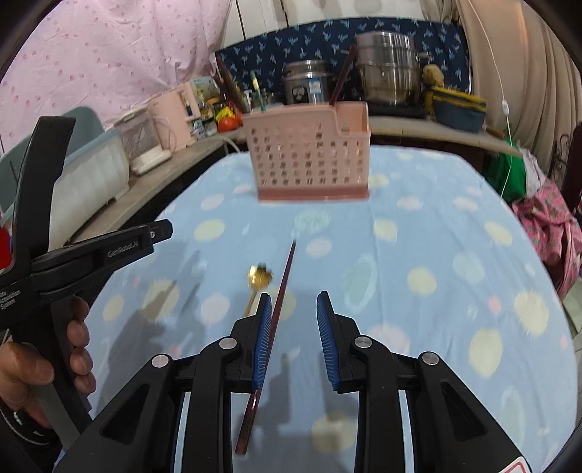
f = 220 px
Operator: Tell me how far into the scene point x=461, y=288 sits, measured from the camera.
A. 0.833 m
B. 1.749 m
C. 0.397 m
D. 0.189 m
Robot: D.
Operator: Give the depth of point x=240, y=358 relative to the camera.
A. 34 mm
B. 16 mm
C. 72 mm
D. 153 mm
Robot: C.
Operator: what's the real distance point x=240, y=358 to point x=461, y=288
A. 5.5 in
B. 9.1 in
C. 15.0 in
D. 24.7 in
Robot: B.
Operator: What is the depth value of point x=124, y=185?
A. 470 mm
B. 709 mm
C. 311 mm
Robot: A.
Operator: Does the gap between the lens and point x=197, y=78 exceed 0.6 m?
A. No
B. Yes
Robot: B.
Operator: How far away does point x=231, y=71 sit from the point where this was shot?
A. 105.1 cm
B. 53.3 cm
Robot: A.
